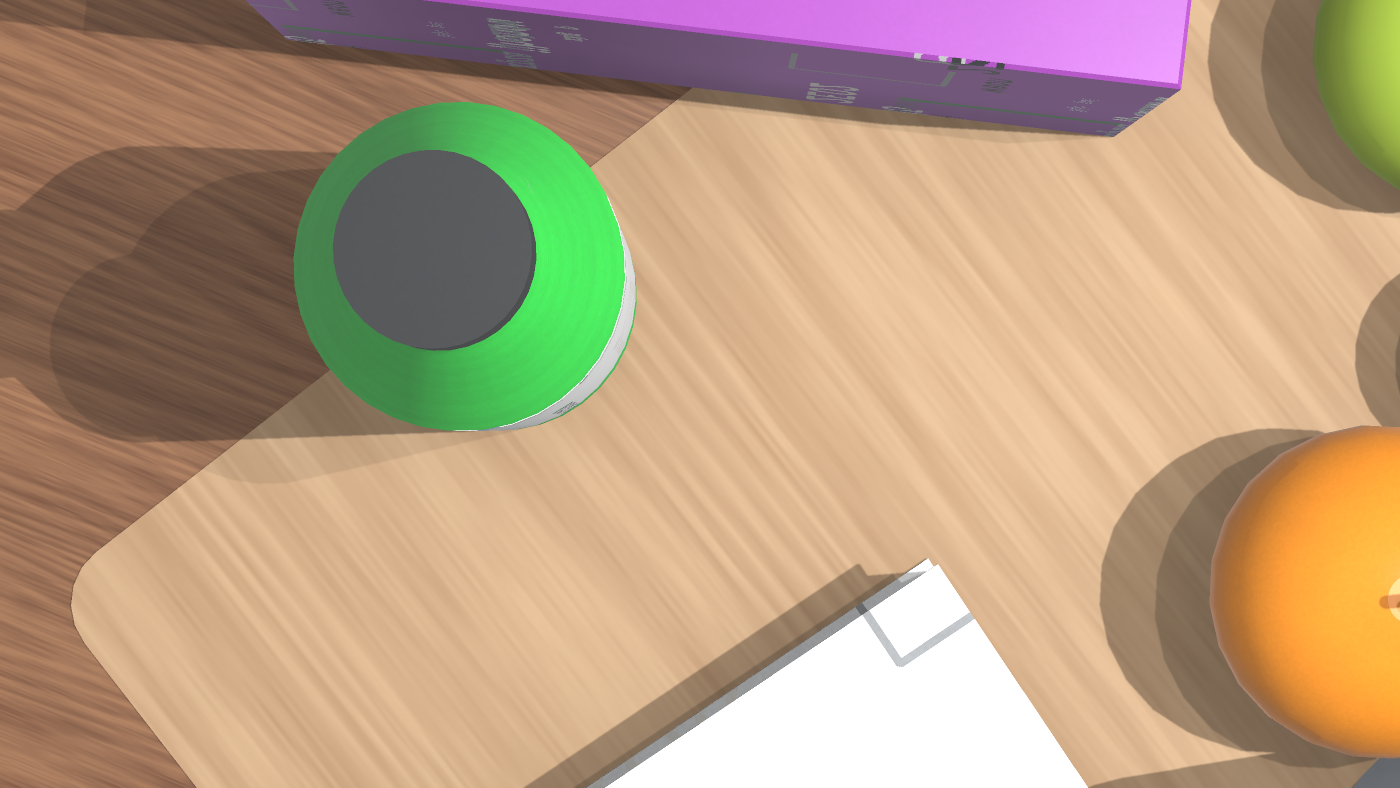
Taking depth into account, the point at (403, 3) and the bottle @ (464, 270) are 3.8 inches apart.
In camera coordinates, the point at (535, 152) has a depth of 19.9 inches.
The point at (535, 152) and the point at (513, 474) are 5.3 inches apart.
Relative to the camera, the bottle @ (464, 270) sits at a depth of 18.4 inches.
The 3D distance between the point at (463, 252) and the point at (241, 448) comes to 6.9 inches.
